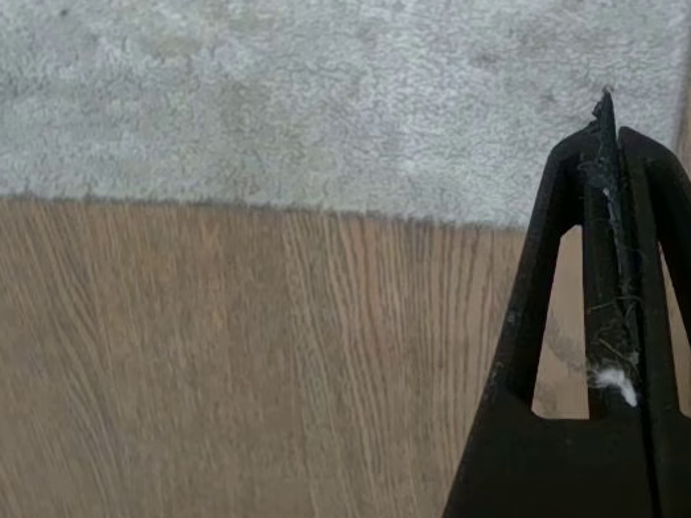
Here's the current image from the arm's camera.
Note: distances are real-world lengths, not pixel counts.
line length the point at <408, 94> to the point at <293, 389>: 9.0 inches
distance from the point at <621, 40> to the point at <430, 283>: 7.6 inches
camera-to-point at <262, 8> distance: 18.2 inches
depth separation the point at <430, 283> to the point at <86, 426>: 4.6 inches
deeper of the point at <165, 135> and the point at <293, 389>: the point at <293, 389>
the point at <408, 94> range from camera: 18.0 inches
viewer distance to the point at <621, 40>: 16.3 inches
